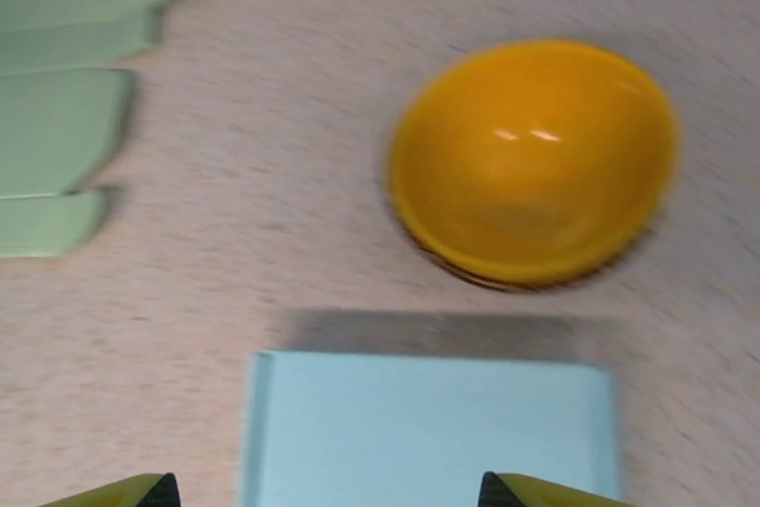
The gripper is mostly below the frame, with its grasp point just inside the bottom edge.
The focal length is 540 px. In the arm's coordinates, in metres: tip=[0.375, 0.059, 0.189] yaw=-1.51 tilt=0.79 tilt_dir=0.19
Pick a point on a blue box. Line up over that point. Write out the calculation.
Blue box: at (429, 493)
Where the gripper would land: (373, 486)
Error right in the image: about 0.022 m
Error up in the image: about -0.003 m
Image right, in the arm's axes = (cos(yaw), sin(yaw)) = (cos(-1.51), sin(-1.51)) = (0.061, -0.998)
Image up, in the arm's axes = (-sin(yaw), cos(yaw)) = (0.998, 0.061)
Move = error right * image right + error up * image up = 0.022 * (0.061, -0.998) + (-0.003) * (0.998, 0.061) = (-0.002, -0.022) m
Goal = tip + move = (0.375, 0.059) + (-0.002, -0.022) = (0.373, 0.037) m
Length of the move = sqrt((-0.002)^2 + (-0.022)^2) = 0.022 m
Lined up before the move (within 0.02 m)? 0.022 >= 0.02, so no
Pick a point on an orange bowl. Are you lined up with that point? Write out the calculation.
Orange bowl: at (533, 156)
Where the gripper would land: (373, 486)
Error right in the image: about 0.081 m
Error up in the image: about 0.145 m
Image right, in the arm's axes = (cos(yaw), sin(yaw)) = (cos(-1.51), sin(-1.51)) = (0.061, -0.998)
Image up, in the arm's axes = (-sin(yaw), cos(yaw)) = (0.998, 0.061)
Move = error right * image right + error up * image up = 0.081 * (0.061, -0.998) + 0.145 * (0.998, 0.061) = (0.150, -0.072) m
Goal = tip + move = (0.375, 0.059) + (0.150, -0.072) = (0.525, -0.013) m
Length of the move = sqrt(0.150^2 + (-0.072)^2) = 0.166 m
Lined up (within 0.02 m)? 0.166 >= 0.02, so no
